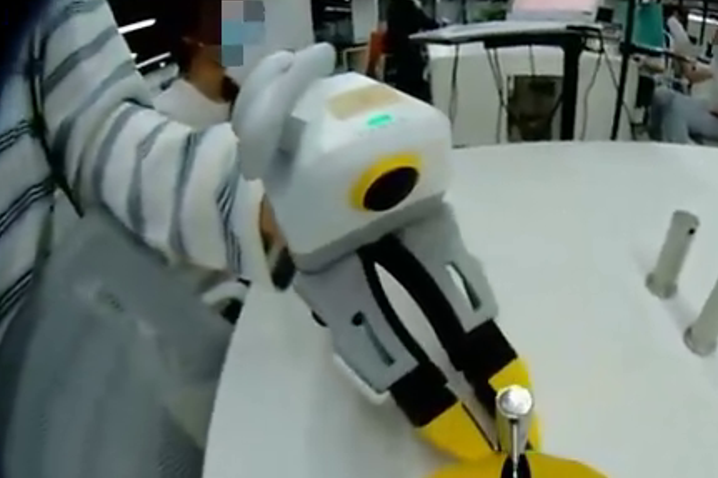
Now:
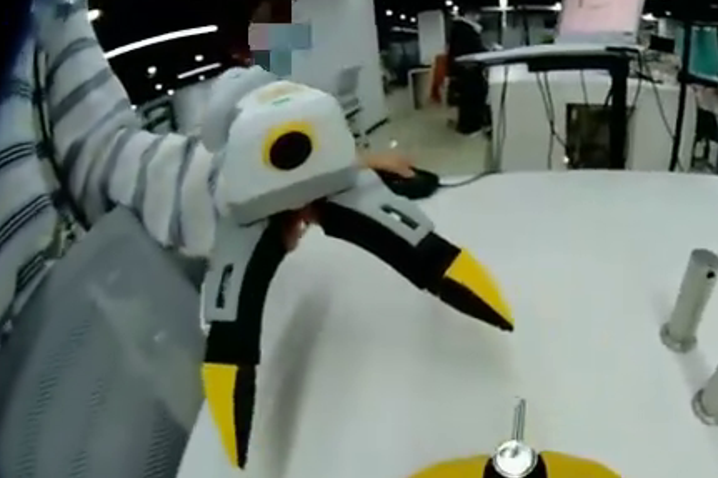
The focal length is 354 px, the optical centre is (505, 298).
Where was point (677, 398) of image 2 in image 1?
[667, 338]
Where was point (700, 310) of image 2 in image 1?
[681, 261]
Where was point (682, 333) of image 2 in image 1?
[665, 281]
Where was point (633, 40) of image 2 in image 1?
[592, 19]
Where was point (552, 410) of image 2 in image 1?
[572, 354]
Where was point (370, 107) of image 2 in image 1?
hidden
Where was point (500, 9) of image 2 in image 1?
out of view
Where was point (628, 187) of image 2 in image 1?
[595, 158]
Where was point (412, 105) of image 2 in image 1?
hidden
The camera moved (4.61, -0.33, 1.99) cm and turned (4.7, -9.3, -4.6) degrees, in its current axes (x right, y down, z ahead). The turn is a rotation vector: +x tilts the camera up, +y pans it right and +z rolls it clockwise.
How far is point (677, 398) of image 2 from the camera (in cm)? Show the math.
In image 1: (667, 338)
Lens distortion: too large to triangulate
Depth by eye ≈ 17.7 cm
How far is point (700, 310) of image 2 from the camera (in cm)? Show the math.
In image 1: (681, 261)
Lens distortion: too large to triangulate
Depth by eye ≈ 18.5 cm
